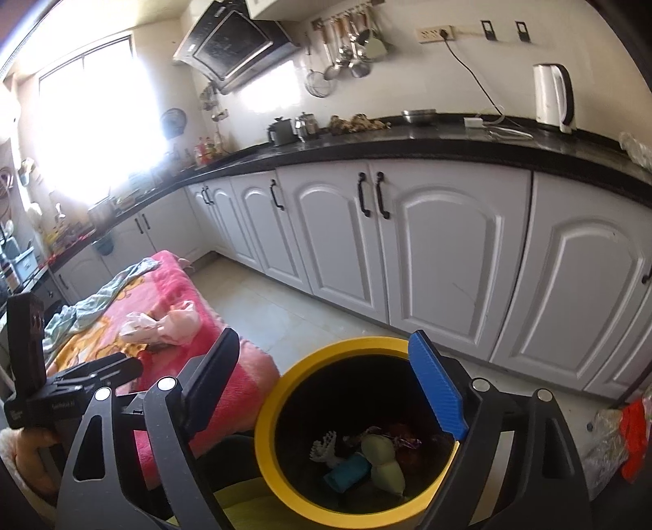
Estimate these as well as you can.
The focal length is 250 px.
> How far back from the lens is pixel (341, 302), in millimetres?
About 1037 millimetres from the camera.
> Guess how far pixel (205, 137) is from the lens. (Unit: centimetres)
I'd say 204.1 centimetres.
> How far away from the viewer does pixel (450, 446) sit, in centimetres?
Roughly 22.1 centimetres from the viewpoint.
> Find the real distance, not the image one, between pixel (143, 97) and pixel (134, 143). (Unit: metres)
Just about 0.500 metres.
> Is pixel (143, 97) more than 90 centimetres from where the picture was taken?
Yes.
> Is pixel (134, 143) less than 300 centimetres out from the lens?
Yes.
